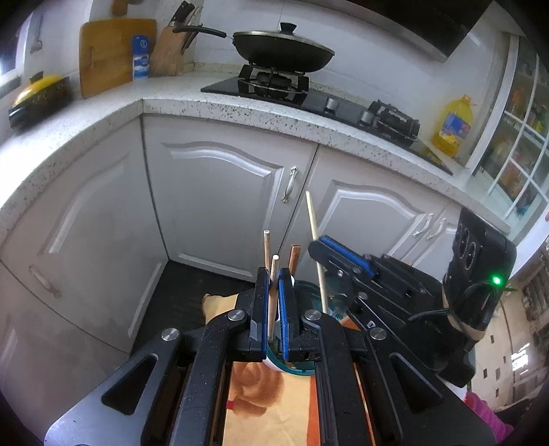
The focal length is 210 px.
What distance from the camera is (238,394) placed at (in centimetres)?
25.4

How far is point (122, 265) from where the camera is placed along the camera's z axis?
0.506 m

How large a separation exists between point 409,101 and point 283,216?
2.838ft

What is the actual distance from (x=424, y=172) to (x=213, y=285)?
874 millimetres

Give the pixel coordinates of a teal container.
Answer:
(311, 292)

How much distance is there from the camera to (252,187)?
545 mm

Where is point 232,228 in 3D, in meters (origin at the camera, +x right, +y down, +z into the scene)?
(-0.125, 0.014, 0.669)

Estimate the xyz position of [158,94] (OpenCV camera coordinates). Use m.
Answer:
(-0.275, -0.315, 0.388)

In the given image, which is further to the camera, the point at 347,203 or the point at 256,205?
the point at 256,205

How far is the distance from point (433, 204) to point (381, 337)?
2.033ft

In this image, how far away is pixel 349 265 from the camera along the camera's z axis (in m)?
0.156

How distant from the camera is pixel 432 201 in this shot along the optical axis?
0.484 metres

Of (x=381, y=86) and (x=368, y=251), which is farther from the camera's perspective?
(x=381, y=86)

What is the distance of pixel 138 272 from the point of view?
2.012 ft

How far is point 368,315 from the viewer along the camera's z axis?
11.1 cm

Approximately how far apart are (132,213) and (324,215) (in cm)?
56.0

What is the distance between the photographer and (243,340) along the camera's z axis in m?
0.071

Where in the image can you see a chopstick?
(272, 302)

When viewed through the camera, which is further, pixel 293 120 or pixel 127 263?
pixel 127 263
